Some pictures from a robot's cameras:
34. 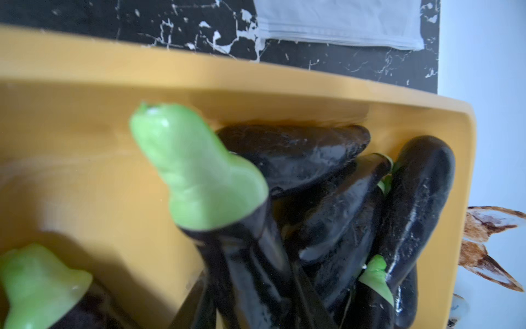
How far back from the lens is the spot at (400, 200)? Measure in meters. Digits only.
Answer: 0.139
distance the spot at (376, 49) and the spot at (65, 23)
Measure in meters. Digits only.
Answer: 0.245
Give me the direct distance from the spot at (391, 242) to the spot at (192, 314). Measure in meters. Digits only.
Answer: 0.142
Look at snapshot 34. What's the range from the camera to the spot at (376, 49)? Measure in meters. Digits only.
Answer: 0.192
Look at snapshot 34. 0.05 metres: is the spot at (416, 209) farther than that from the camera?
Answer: Yes
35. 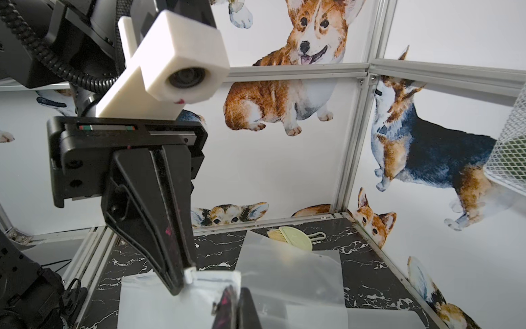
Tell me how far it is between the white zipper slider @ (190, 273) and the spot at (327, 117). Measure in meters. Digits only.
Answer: 0.625
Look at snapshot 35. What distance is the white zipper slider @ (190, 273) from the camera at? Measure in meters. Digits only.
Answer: 0.116
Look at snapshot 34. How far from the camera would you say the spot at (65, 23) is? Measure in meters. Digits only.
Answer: 0.081
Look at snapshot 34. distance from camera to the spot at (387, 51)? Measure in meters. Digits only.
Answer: 0.203
